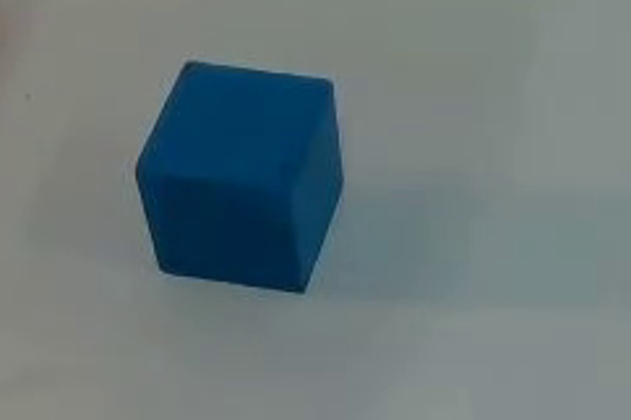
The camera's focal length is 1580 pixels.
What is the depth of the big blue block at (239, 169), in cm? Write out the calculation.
True size ≈ 6.6 cm
Opposite edges: (224, 279), (253, 72)
Apparent size = √((253 − 224)² + (279 − 72)²) = 209 px
Distance = focal length × true size ÷ apparent size = 1580 × 6.6 ÷ 209 = 49.9 cm
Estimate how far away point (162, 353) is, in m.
0.49
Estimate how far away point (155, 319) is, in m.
0.50
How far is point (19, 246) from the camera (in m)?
0.52
